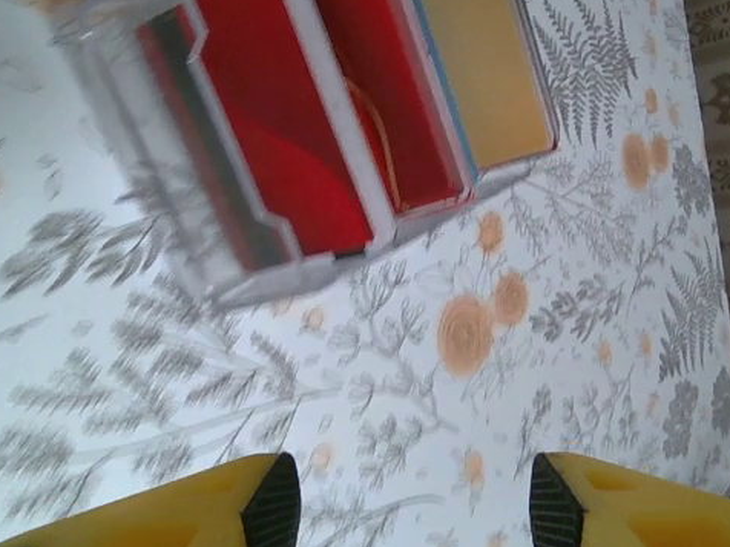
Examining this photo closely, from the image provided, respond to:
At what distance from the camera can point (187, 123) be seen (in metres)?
0.196

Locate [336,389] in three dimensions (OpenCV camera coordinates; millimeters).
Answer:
(-11, 47, 244)

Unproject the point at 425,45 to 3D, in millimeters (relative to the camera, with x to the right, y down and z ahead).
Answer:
(19, -72, 185)

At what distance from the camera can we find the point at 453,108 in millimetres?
193

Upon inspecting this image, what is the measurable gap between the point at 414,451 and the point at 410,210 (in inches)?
4.96

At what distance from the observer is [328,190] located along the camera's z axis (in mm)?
184

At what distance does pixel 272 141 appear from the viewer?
0.184m

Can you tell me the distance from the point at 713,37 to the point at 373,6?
1.621 feet

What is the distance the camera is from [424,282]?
0.276m

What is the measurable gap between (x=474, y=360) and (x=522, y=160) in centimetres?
12.2

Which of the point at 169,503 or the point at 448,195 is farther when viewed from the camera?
the point at 448,195

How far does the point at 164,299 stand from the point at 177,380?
0.027 metres

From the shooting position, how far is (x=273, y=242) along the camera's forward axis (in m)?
0.201

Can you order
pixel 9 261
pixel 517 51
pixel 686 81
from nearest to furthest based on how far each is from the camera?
pixel 9 261 < pixel 517 51 < pixel 686 81

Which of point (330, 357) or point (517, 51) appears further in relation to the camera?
point (330, 357)

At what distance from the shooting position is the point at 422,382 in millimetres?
275

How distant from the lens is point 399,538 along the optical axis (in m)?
0.264
